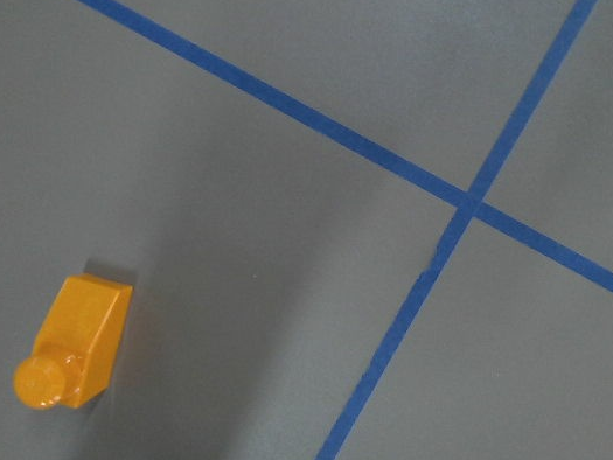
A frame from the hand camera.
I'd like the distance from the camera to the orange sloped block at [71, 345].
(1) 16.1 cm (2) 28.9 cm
(2)
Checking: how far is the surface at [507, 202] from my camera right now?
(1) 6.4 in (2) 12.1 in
(2)
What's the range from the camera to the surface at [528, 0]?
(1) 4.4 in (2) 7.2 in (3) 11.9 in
(3)
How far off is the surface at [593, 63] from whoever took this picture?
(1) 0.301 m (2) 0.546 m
(1)
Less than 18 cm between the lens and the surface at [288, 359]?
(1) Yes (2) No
(2)
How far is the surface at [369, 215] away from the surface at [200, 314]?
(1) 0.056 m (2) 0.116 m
(2)
